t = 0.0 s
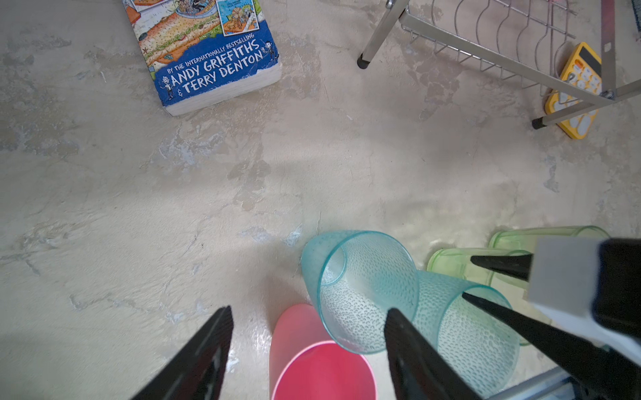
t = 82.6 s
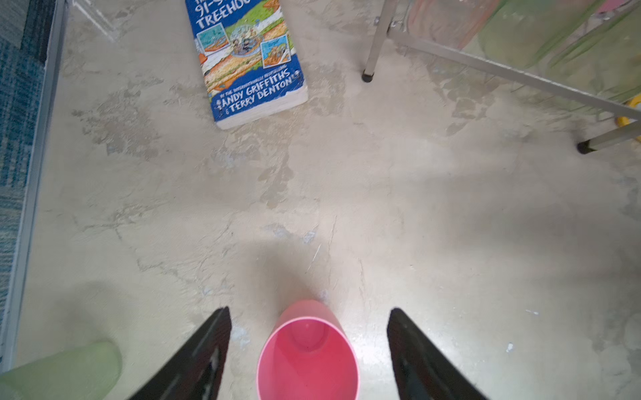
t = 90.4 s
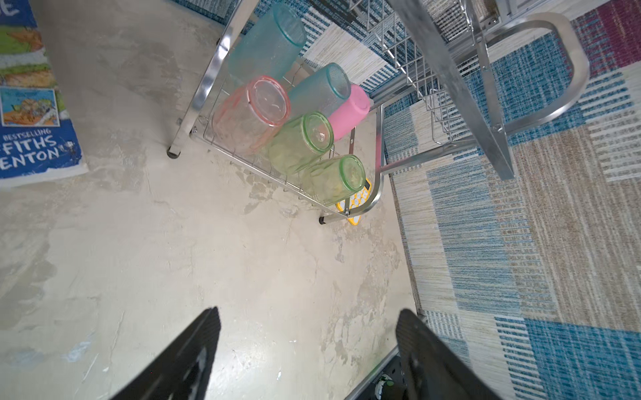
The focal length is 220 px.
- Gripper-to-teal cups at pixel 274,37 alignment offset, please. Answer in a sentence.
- I'd say 0.040 m left and 0.128 m up.
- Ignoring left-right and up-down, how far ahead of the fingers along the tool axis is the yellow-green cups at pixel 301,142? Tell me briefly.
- 0.267 m more.
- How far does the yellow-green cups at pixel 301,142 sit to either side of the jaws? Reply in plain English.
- 0.005 m left to line up with the yellow-green cups at pixel 301,142.
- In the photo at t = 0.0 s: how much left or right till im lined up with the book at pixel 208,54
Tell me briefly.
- Just about 0.100 m left.
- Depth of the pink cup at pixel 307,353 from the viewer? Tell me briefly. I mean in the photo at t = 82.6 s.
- Around 0.262 m.
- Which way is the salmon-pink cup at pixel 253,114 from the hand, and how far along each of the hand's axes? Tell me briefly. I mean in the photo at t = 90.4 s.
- 0.063 m left, 0.045 m up and 0.227 m forward, gripper frame.
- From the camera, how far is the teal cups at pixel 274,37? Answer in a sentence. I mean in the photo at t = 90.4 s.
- Its depth is about 0.301 m.
